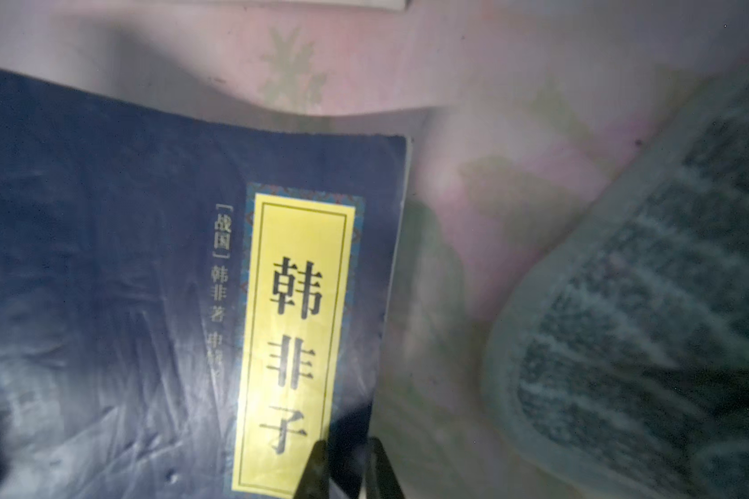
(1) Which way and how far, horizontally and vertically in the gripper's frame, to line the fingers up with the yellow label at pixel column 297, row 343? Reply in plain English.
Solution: The alignment correction needed for the yellow label at pixel column 297, row 343 in gripper coordinates is 1.2 cm left and 3.0 cm up.
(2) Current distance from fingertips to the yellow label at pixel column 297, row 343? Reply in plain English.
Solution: Straight-line range from the fingertips to the yellow label at pixel column 297, row 343: 3.3 cm.
